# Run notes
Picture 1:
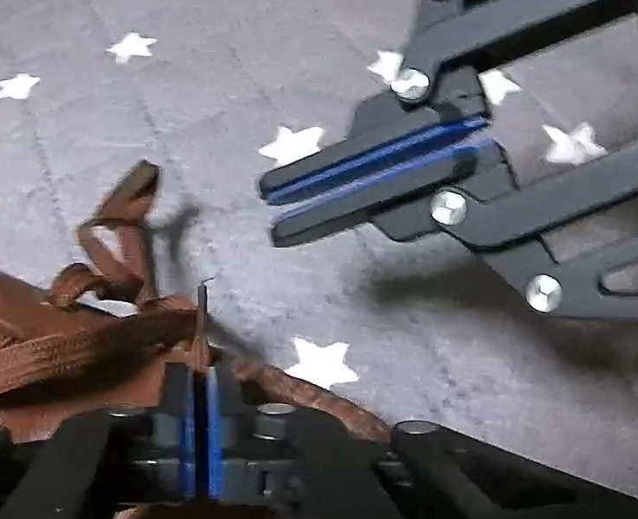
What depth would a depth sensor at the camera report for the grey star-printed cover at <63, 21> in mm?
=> 330 millimetres
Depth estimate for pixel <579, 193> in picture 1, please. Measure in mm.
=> 120 millimetres
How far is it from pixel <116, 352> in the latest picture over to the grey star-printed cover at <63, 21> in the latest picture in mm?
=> 263 millimetres
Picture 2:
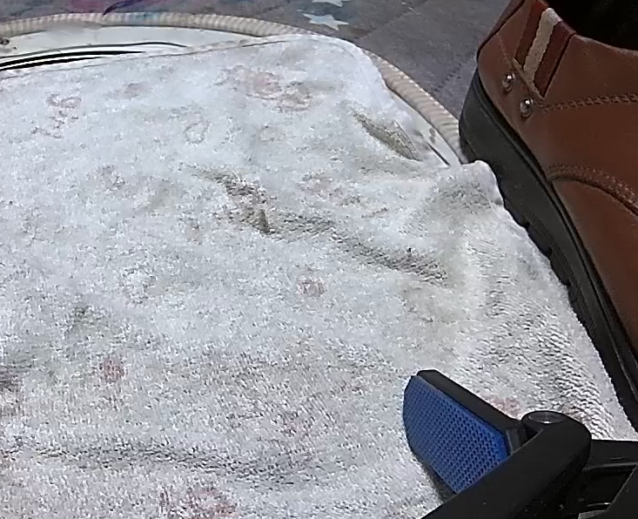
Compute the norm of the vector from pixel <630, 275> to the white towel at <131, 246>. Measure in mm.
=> 140 millimetres
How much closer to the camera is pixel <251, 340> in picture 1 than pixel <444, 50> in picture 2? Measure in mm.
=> 116 millimetres
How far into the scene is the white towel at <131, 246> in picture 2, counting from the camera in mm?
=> 187 millimetres
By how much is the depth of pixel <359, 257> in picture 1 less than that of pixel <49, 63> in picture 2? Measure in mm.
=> 51 millimetres
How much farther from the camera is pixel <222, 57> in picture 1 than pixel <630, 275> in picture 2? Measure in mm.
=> 141 millimetres
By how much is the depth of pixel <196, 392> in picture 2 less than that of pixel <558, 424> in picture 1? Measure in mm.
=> 34 millimetres
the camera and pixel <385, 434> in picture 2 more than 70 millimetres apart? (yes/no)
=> Yes
